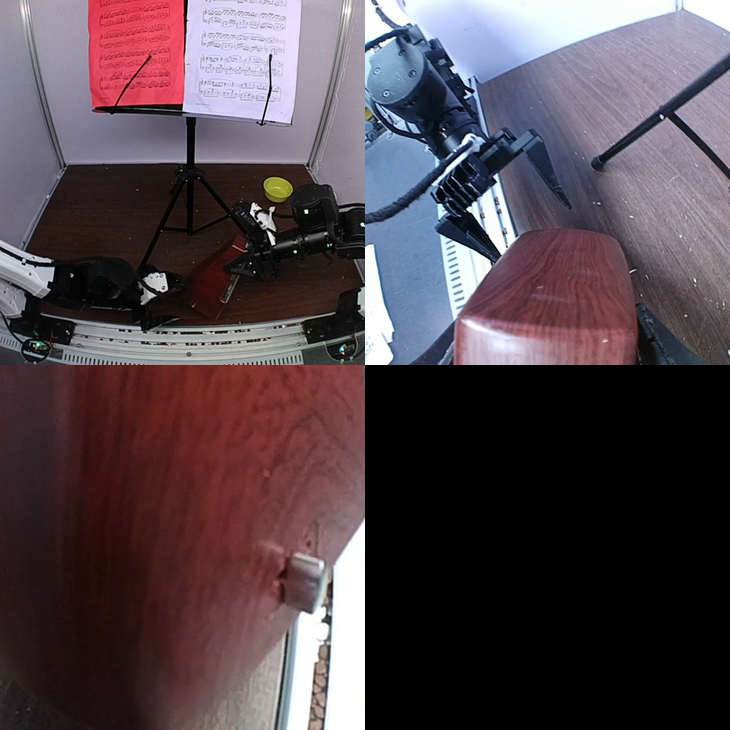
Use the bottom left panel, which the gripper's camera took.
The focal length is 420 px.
Query: depth of point (49, 729)
Result: Approximately 17.8 cm
Query: Work out how far point (354, 616) is from the camera's viewpoint.
Result: Approximately 19.9 cm
Query: distance camera point (227, 711)
Result: Approximately 17.9 cm
Query: Quick one: depth of point (278, 652)?
Result: Approximately 19.3 cm
Query: From the camera, how far is point (305, 700)?
Result: Approximately 17.9 cm
